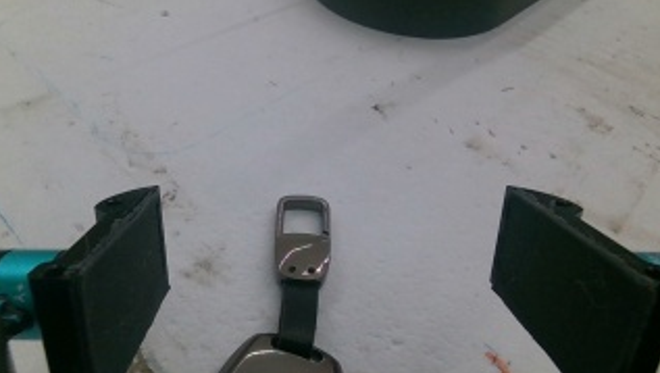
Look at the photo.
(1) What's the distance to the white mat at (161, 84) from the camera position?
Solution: approx. 238 millimeters
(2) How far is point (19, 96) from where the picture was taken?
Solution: approx. 219 millimeters
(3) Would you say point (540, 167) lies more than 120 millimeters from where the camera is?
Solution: yep
